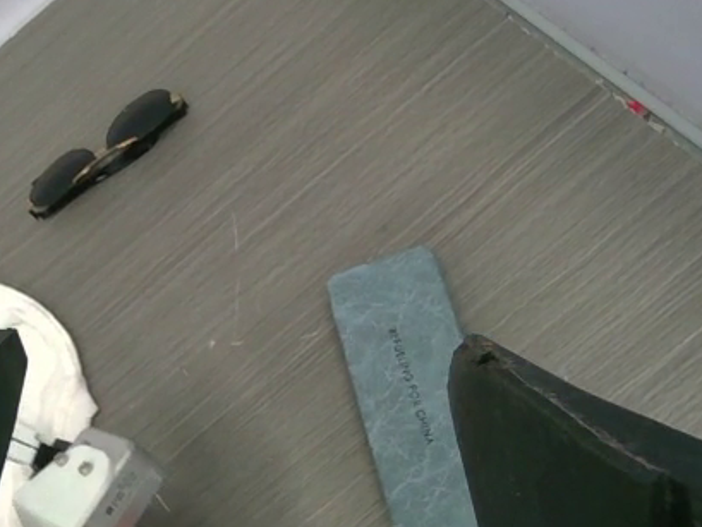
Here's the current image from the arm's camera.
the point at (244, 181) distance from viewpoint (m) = 0.52
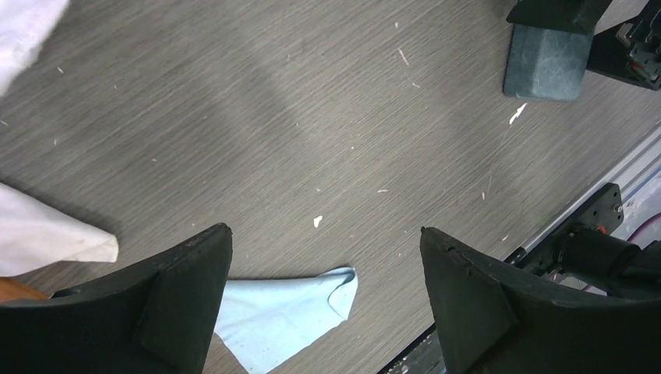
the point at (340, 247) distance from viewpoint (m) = 0.30
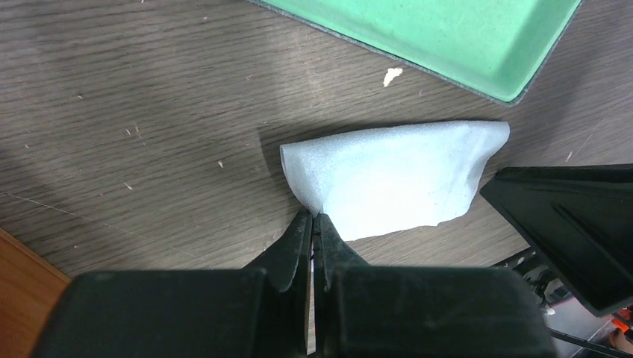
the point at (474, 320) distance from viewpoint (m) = 0.03
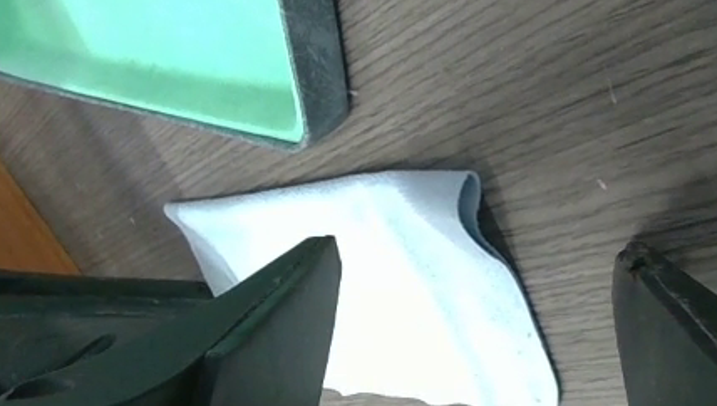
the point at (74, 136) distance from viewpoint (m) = 0.29
